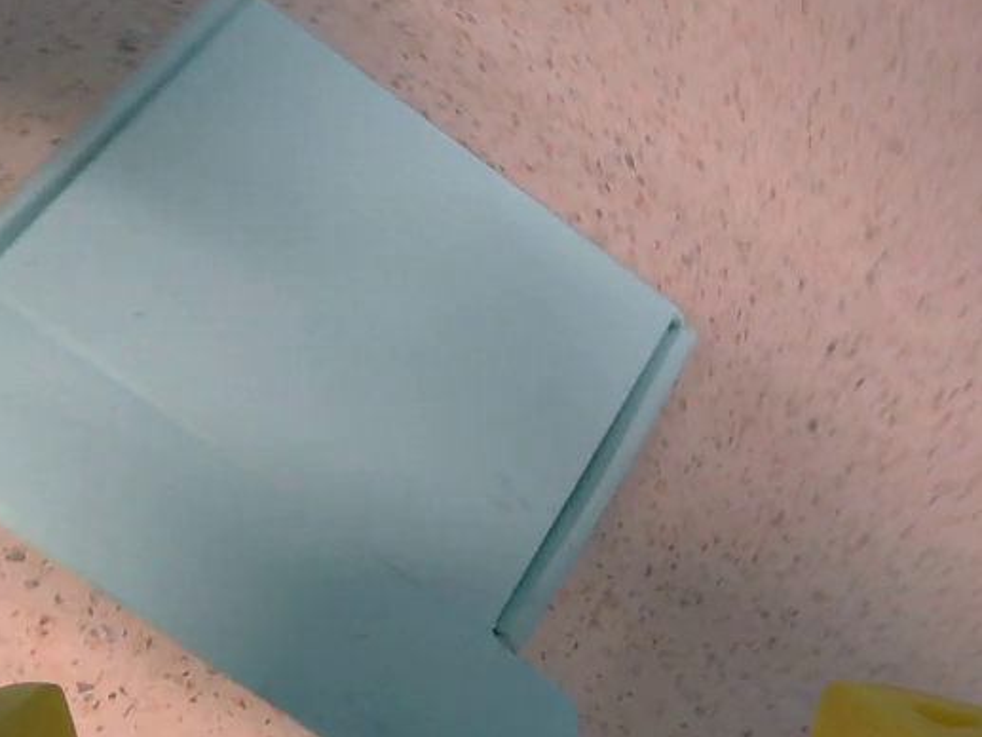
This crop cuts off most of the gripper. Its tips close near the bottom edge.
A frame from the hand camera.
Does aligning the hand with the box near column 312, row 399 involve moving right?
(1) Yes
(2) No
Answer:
2
